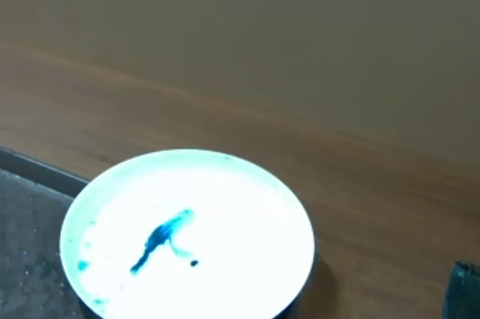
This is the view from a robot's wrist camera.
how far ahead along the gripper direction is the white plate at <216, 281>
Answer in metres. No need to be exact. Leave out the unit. 0.19
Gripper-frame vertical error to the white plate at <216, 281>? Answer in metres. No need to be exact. 0.18 down
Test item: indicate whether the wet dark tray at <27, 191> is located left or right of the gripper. left
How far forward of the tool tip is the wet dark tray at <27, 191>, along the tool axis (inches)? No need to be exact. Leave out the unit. 11
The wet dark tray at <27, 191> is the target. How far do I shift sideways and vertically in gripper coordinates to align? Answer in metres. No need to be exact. 0.17 left; 0.17 down
